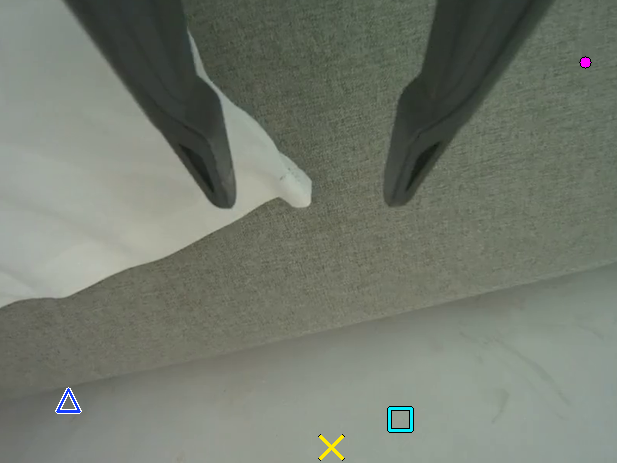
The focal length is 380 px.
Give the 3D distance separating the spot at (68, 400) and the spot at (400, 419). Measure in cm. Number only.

25.2

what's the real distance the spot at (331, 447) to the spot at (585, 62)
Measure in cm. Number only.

23.2

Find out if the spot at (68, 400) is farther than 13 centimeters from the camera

Yep.

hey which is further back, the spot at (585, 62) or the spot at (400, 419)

spot at (400, 419)

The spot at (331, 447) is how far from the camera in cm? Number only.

21.7

